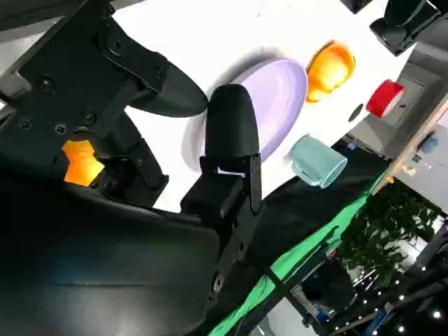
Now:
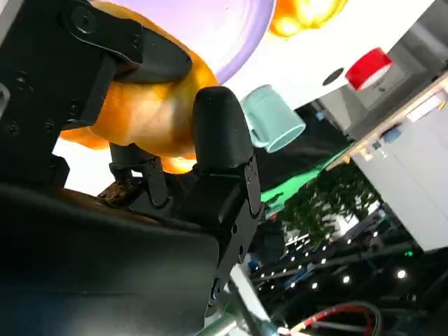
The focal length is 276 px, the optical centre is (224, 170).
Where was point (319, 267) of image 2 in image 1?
[399, 306]
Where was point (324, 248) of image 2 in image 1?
[397, 281]
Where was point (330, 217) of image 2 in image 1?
[393, 244]
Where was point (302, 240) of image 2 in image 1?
[369, 277]
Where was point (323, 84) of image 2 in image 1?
[349, 120]
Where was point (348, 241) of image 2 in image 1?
[423, 269]
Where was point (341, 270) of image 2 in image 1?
[426, 304]
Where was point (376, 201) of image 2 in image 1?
[439, 217]
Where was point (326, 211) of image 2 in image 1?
[385, 238]
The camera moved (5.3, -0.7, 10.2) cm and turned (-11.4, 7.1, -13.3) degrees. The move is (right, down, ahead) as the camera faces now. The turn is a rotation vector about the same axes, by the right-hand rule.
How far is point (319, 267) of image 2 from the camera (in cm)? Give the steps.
In image 1: (399, 306)
Lens distortion: small
Corrected for the turn = (399, 306) rotated by (11.4, -7.1, 13.3) degrees = (319, 265)
Parallax in y = 265 - 267 = -2 px, too small to triangulate
Estimated depth ≈ 492.7 cm
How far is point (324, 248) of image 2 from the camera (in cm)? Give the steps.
In image 1: (397, 281)
Lens distortion: small
Corrected for the turn = (397, 281) rotated by (11.4, -7.1, 13.3) degrees = (324, 245)
Parallax in y = 245 - 248 = -3 px, too small to triangulate
Estimated depth ≈ 486.3 cm
